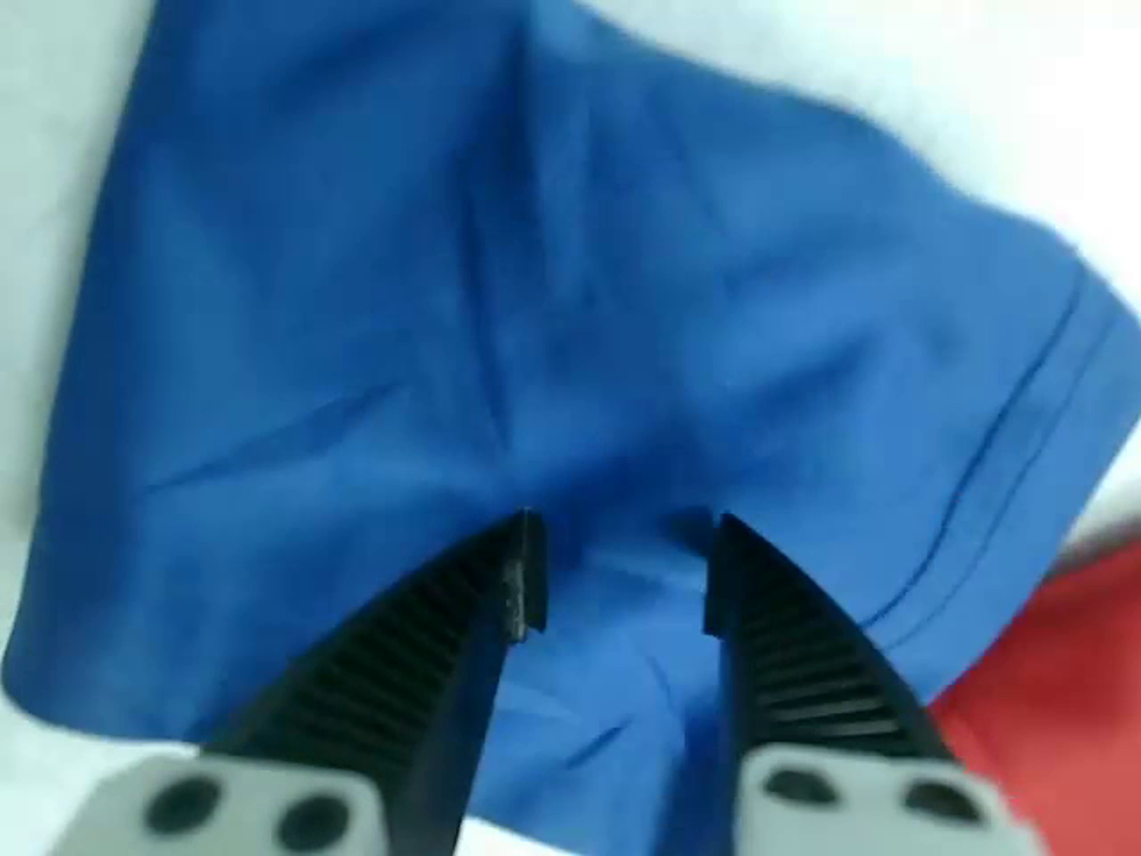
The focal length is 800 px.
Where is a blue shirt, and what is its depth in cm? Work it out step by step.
Location: (533, 304)
Opposite edges: (80, 304), (1057, 547)
Size in pixels = sqrt((1057 - 80)**2 + (547 - 304)**2) = 1007 px
True size ~ 18.7 cm
Distance = focal length * true size / size in pixels = 800 * 18.7 / 1007 = 14.9 cm
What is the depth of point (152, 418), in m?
0.14
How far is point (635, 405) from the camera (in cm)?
14.5
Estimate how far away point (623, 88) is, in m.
0.13
